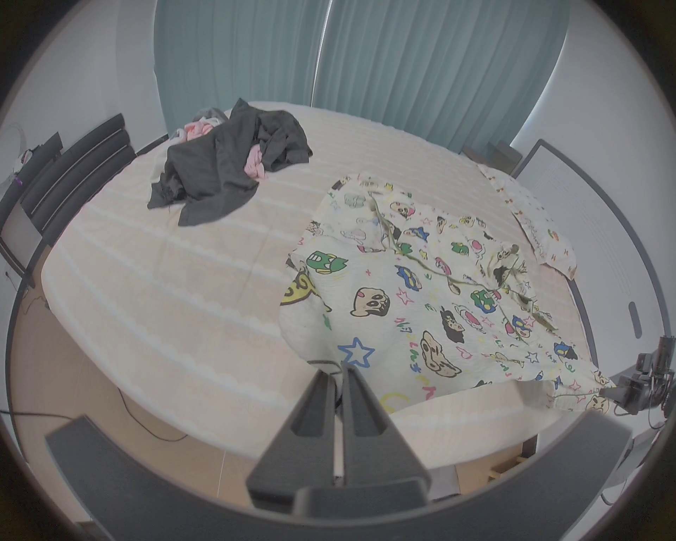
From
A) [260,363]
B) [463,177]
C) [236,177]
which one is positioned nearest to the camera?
[260,363]

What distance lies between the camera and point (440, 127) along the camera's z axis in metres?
1.084

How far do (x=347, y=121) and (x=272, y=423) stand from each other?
1.185 meters

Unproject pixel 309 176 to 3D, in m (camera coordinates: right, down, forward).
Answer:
(-0.066, -0.231, 0.418)

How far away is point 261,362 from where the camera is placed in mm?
190

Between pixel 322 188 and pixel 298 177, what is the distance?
2.79 inches

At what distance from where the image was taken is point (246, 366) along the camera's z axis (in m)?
0.184

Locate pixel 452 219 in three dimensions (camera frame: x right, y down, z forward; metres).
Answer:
(0.294, -0.130, 0.408)

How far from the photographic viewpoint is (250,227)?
0.983 ft

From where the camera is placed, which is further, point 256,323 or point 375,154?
point 375,154

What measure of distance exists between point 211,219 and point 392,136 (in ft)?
3.125

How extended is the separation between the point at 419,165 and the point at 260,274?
70.8cm

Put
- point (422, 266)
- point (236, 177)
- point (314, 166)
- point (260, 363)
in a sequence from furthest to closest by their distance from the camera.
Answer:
point (314, 166), point (236, 177), point (422, 266), point (260, 363)

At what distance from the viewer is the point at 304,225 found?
1.063 feet

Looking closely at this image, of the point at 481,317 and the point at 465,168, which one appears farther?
the point at 465,168

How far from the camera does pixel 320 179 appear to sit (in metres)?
0.420

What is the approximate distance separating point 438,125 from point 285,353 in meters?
1.736

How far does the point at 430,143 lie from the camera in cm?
91.9

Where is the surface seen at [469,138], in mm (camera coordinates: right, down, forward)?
(1125, -1112, 1115)

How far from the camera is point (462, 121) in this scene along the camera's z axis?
3.280 feet

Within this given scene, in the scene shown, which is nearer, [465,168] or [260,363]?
[260,363]

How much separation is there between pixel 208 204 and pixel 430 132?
5.336 feet

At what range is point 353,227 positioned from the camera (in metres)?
0.297
